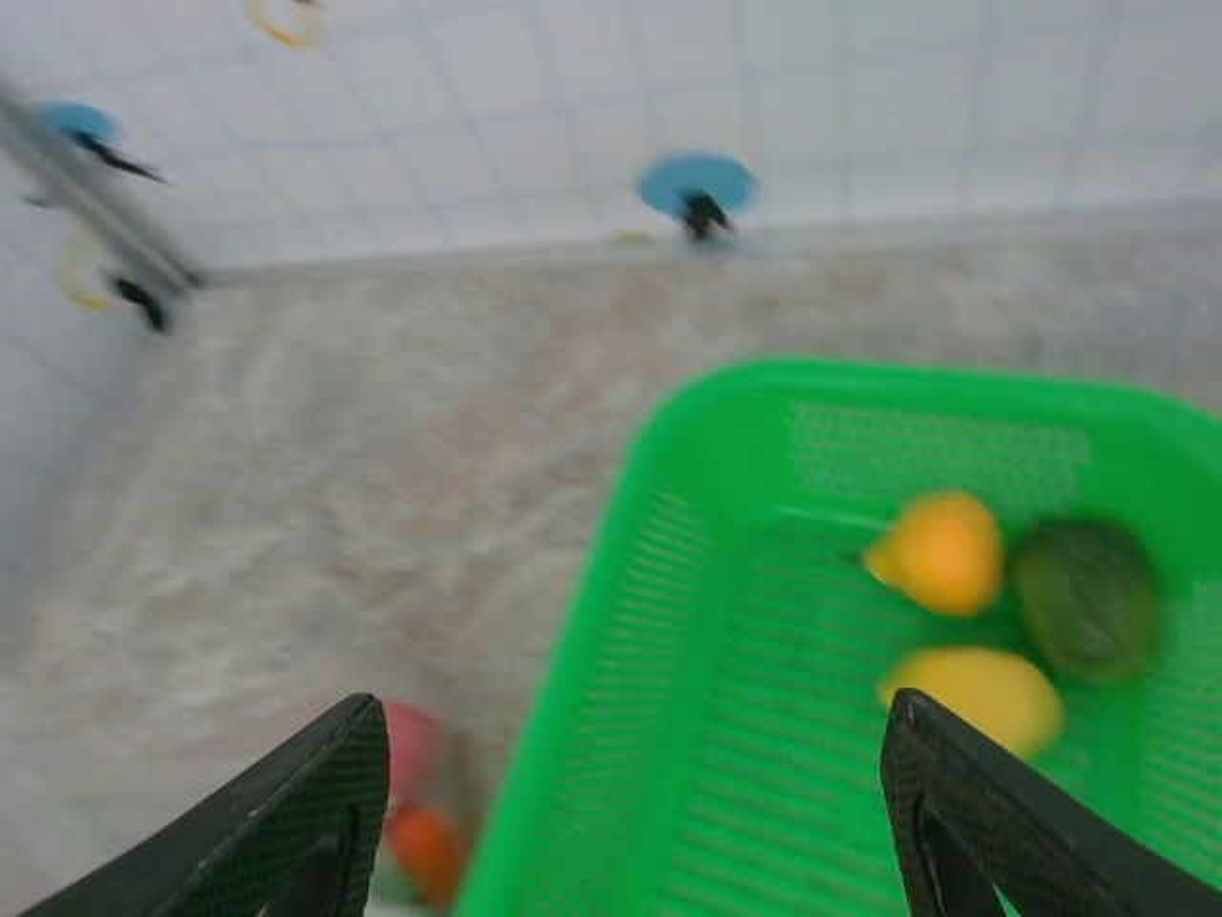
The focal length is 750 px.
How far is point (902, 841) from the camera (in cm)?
8.8
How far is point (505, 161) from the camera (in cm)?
57.6
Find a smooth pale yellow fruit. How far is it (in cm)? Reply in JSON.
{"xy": [990, 688], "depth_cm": 30.9}
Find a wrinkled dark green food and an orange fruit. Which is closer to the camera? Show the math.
Wrinkled dark green food: at (1083, 574), depth ≈ 31.3 cm
Orange fruit: at (426, 845), depth ≈ 37.4 cm
Depths: 31.3 < 37.4
Closer to the camera: wrinkled dark green food
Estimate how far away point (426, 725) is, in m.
0.42
